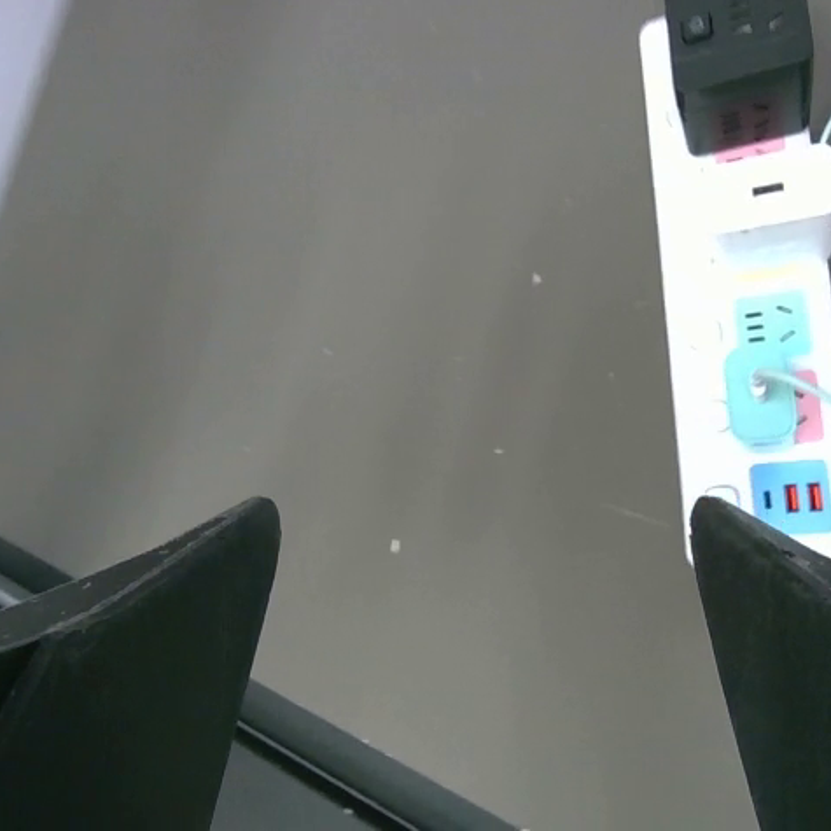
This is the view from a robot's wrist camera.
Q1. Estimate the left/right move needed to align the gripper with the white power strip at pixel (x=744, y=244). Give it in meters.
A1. 0.11 m to the right

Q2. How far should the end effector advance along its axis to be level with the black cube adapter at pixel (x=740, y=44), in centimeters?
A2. 24 cm

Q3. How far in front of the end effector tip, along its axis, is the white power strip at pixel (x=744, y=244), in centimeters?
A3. 18 cm

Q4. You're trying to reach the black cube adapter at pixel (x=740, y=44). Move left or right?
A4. right

